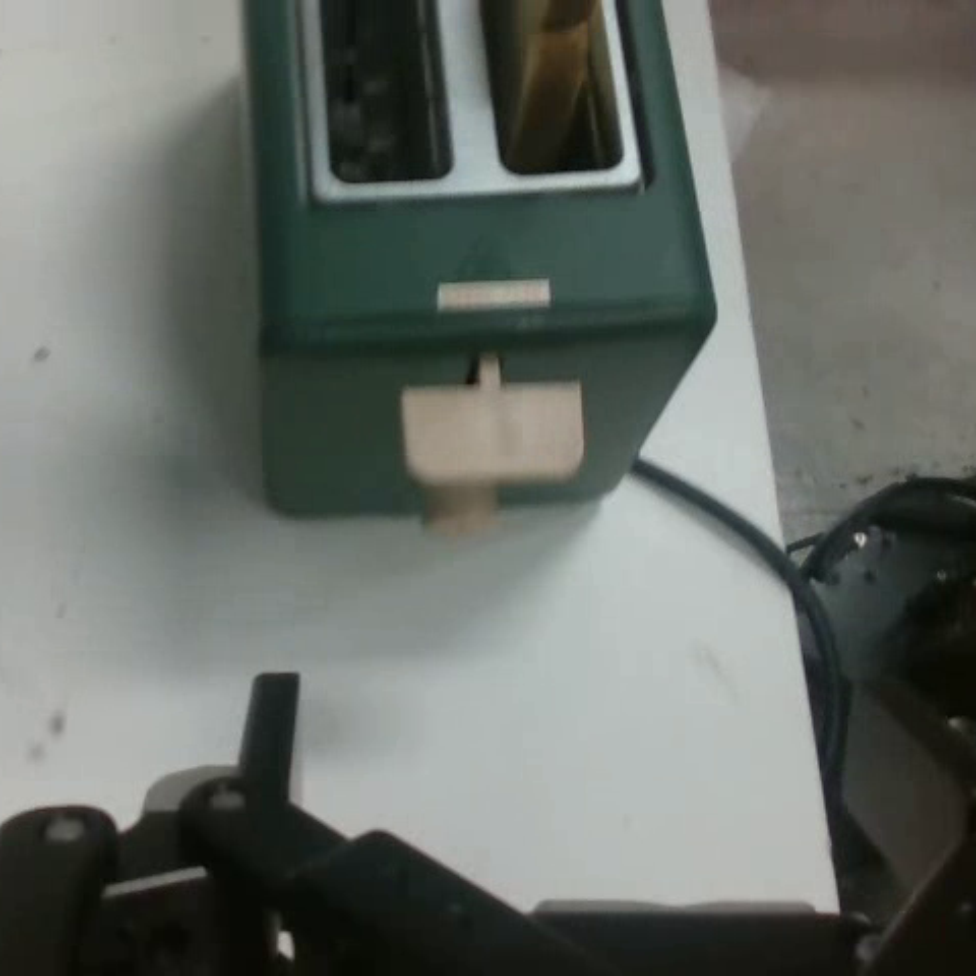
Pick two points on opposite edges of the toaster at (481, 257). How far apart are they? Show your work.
Actual span: about 12.8 cm
Edge pixels: (259, 268), (704, 247)
Apparent span = sqrt((704 - 259)^2 + (268 - 247)^2) = 445 px
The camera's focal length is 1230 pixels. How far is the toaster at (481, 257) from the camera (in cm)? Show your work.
Distance from the camera = focal length * actual span / apparent span = 1230 * 12.8 / 445 = 35.4 cm
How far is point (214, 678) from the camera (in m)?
0.467
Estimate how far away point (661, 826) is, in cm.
45.5
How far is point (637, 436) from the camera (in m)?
0.427
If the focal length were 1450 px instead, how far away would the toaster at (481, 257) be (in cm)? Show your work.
Distance from the camera = focal length * actual span / apparent span = 1450 * 12.8 / 445 = 41.7 cm
